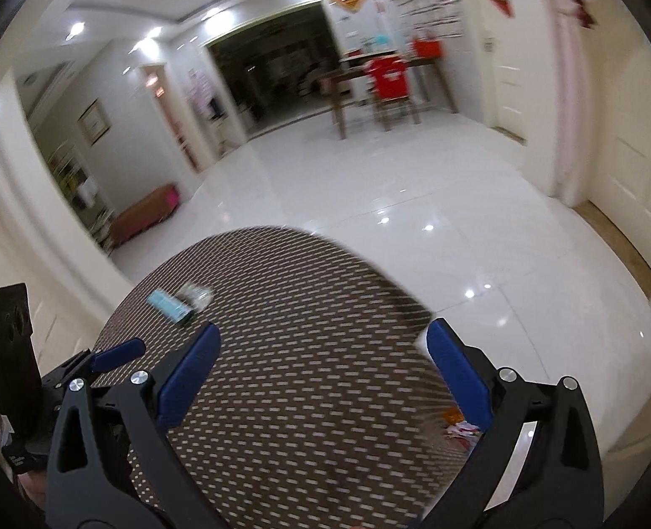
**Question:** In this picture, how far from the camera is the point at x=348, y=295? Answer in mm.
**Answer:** 264 millimeters from the camera.

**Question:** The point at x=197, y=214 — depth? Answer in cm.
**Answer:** It's roughly 247.7 centimeters from the lens.

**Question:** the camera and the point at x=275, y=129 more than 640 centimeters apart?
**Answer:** No

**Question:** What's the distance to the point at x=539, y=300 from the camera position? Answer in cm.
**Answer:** About 80.4 centimeters.

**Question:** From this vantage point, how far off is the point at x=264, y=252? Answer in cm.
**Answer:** Roughly 35.5 centimeters from the viewpoint.

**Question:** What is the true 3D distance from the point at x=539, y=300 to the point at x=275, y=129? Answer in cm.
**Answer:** Approximately 454.1 centimeters.

